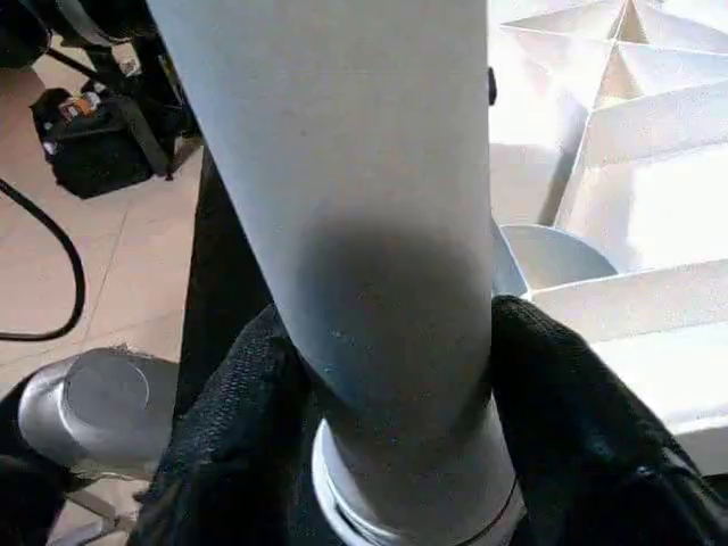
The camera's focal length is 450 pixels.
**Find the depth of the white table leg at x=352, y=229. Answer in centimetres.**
6.2 cm.

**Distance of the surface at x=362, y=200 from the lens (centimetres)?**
6.0 cm.

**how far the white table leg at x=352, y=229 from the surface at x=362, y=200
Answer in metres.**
0.005 m.

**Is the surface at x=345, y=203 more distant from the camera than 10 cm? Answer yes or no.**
No.

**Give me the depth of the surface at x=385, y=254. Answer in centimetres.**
6.5 cm.

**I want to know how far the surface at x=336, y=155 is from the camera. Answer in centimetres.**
5.6 cm.

